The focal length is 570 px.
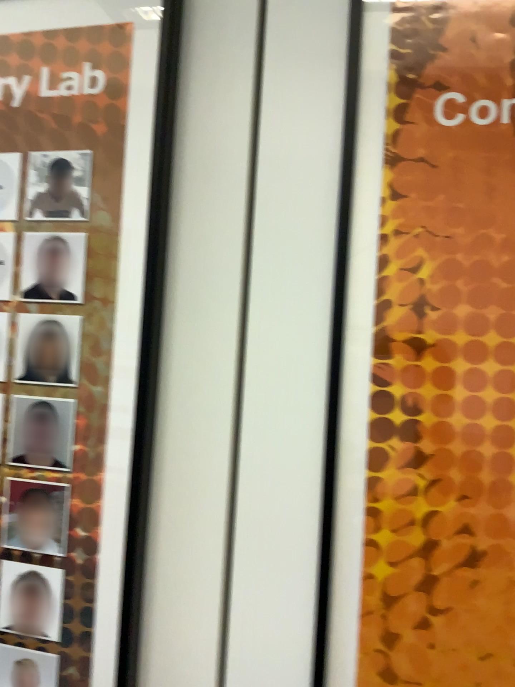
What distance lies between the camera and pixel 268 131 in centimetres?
60

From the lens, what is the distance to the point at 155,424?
2.01ft

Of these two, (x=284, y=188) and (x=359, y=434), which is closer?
(x=359, y=434)

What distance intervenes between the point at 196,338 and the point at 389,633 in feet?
1.09

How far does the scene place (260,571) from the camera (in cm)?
57

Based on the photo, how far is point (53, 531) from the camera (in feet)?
1.99

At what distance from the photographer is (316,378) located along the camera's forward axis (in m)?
0.56

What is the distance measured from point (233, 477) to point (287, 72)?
0.42 m

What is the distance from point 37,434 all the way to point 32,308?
0.14 meters

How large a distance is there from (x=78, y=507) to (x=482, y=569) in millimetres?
400

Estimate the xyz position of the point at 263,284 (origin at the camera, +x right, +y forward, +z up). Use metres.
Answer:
(0.01, 0.59, 0.05)

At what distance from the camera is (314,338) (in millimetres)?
572

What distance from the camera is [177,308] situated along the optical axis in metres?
0.61

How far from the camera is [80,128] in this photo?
24.7 inches

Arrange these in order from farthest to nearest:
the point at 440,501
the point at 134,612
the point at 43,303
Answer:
the point at 43,303 → the point at 134,612 → the point at 440,501

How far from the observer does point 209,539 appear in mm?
585

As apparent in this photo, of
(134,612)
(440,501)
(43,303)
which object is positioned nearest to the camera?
(440,501)

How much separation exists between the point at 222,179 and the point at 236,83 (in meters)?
0.10

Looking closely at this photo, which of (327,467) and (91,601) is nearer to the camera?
(327,467)

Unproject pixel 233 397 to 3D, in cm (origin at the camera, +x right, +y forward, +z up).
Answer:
(-2, 58, -6)

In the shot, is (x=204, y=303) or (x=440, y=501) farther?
(x=204, y=303)

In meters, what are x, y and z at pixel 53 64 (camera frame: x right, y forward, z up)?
(-0.23, 0.64, 0.30)

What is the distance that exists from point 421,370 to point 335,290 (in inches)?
4.5
